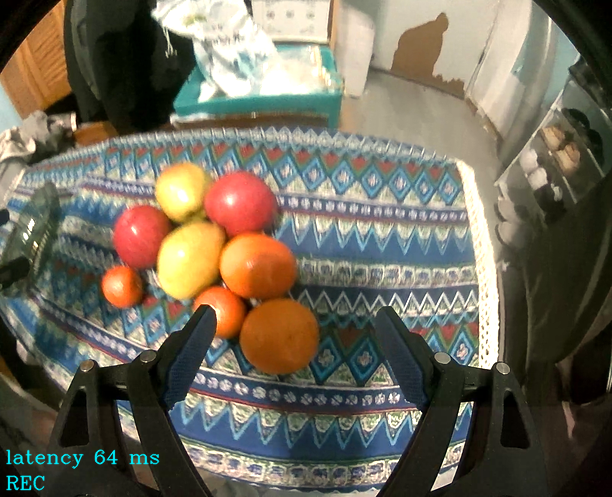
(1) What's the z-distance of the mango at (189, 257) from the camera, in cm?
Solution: 18.9 centimeters.
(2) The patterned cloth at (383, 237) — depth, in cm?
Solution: The camera is 25.3 centimeters from the patterned cloth at (383, 237).
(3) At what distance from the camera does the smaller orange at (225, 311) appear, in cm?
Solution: It's roughly 18.5 centimeters from the lens.
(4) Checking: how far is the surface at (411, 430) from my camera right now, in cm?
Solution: That's 15.8 centimeters.
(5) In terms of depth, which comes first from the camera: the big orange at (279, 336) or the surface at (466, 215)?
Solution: The big orange at (279, 336) is nearer.
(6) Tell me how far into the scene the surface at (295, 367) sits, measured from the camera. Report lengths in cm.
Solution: About 16.5 centimeters from the camera.
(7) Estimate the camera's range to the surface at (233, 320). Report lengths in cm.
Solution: It's roughly 18.7 centimeters from the lens.
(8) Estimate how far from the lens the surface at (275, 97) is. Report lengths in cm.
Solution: Estimated at 38.6 centimeters.
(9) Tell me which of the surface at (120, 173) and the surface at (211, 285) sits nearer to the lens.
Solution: The surface at (211, 285), by the look of it.
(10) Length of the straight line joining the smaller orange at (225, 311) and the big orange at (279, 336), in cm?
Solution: Close to 5.1 centimeters.
